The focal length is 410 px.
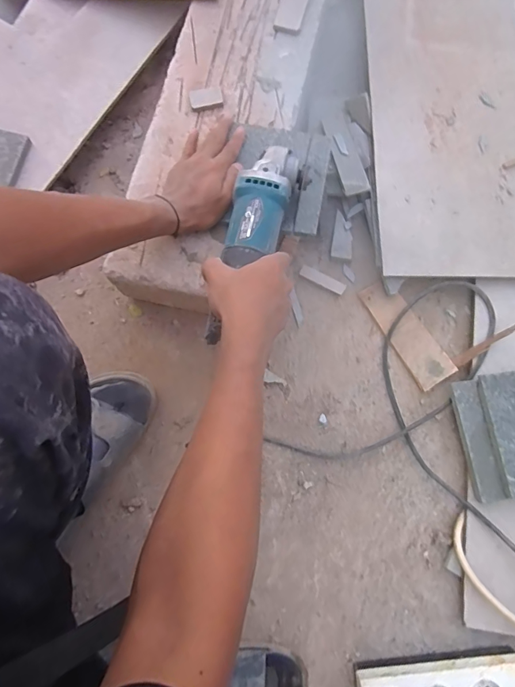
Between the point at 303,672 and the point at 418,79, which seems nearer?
the point at 303,672

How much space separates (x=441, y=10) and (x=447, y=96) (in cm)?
17.6

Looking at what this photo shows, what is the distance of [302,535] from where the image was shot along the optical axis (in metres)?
0.547

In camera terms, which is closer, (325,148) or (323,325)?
(325,148)

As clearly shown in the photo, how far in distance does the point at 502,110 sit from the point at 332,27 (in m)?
0.323

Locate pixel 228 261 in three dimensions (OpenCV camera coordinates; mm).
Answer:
(-30, -88, 436)

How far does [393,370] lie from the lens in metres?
0.584

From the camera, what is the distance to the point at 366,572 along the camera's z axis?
53.5 centimetres

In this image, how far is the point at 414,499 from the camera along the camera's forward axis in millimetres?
550

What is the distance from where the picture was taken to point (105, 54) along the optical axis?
2.033 ft

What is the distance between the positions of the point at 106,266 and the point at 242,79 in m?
0.335

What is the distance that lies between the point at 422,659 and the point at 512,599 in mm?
130

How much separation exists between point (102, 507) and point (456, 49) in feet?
2.919

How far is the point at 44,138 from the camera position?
600mm

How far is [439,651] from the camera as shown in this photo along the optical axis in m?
0.505

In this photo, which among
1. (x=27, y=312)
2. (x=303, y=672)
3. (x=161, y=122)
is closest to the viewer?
(x=27, y=312)

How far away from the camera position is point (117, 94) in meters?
0.618

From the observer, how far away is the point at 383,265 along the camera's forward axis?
1.873ft

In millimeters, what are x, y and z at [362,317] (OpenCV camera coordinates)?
(157, -39, 603)

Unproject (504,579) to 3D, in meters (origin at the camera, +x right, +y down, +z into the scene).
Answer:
(0.302, 0.286, 0.506)

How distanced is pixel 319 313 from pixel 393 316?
10.6 centimetres

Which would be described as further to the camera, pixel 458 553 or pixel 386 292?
pixel 386 292

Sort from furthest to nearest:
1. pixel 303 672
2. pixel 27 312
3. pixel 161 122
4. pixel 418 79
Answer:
pixel 418 79 → pixel 161 122 → pixel 303 672 → pixel 27 312
